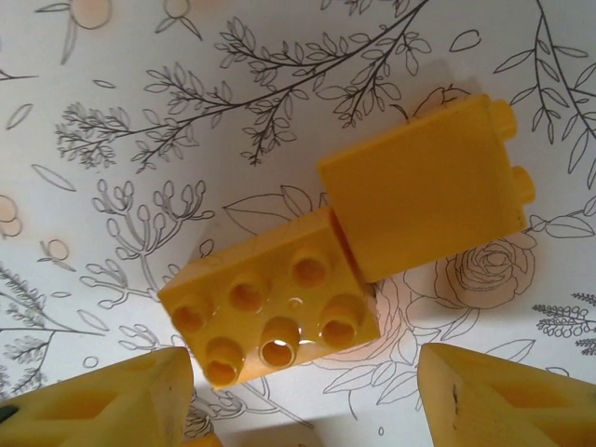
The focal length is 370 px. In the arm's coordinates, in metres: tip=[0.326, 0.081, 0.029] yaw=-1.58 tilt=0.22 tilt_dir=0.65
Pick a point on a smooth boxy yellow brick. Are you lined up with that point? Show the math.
Smooth boxy yellow brick: at (423, 193)
Where the gripper would land: (305, 361)
Error right in the picture ~ 0.027 m
Error up in the picture ~ 0.043 m
Picture right, in the arm's axes = (cos(yaw), sin(yaw)) = (cos(-1.58), sin(-1.58)) = (-0.009, -1.000)
Picture up, in the arm's axes = (-sin(yaw), cos(yaw)) = (1.000, -0.009)
Move = error right * picture right + error up * picture up = 0.027 * (-0.009, -1.000) + 0.043 * (1.000, -0.009) = (0.043, -0.027) m
Target = tip + move = (0.326, 0.081) + (0.043, -0.027) = (0.369, 0.054) m
Length of the move = sqrt(0.043**2 + (-0.027)**2) = 0.051 m
Lined up (within 0.02 m)? 0.051 >= 0.02, so no
